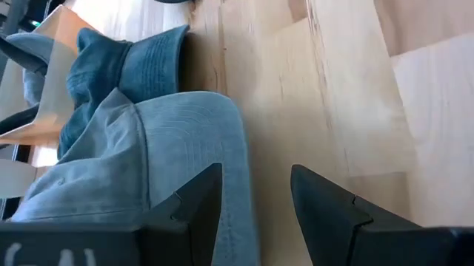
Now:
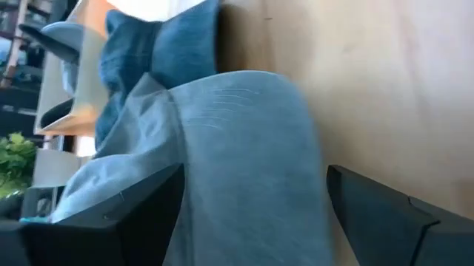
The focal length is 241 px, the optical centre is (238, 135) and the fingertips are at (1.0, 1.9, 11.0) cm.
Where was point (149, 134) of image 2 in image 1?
[116, 141]
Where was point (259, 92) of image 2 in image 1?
[209, 110]
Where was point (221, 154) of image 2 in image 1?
[177, 159]
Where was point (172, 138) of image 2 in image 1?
[137, 145]
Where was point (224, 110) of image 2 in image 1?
[183, 123]
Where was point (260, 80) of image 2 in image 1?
[213, 100]
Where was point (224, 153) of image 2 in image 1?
[179, 158]
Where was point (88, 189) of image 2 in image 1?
[54, 189]
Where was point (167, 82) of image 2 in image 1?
[133, 97]
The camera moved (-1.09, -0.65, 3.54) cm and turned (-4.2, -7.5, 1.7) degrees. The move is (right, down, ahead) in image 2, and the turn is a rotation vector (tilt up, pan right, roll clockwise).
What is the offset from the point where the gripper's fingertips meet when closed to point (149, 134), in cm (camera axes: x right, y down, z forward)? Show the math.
Match in image 1: (116, 141)
Lens distortion: small
Without the rotation = (116, 141) rotated by (4.2, 7.5, -1.7) degrees = (153, 126)
Shift in y = 126 - 134 = -8 px, too small to triangulate
Depth ≈ 17.1 cm
Right of the camera = (x - centre x) * depth / focal length = (149 - 238) * 17.1 / 241 = -6.3 cm
Down from the camera = (y - centre y) * depth / focal length = (134 - 135) * 17.1 / 241 = -0.1 cm
Offset = (right, down, depth) - fingertips = (-6.3, -0.1, 17.1) - (1.0, 1.9, 11.0) = (-7.3, -2.0, 6.1) cm
If I closed now, would that point be between the fingertips? no
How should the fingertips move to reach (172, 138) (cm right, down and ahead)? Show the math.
Match in image 1: (137, 145)
Lens distortion: small
Without the rotation = (137, 145) rotated by (4.2, 7.5, -1.7) degrees = (172, 130)
Shift in y = 130 - 138 = -8 px, too small to triangulate
Depth ≈ 15.5 cm
Right of the camera = (x - centre x) * depth / focal length = (172 - 238) * 15.5 / 241 = -4.2 cm
Down from the camera = (y - centre y) * depth / focal length = (138 - 135) * 15.5 / 241 = 0.2 cm
Offset = (right, down, depth) - fingertips = (-4.2, 0.2, 15.5) - (1.0, 1.9, 11.0) = (-5.2, -1.7, 4.5) cm
If I closed now, would that point be between the fingertips? no
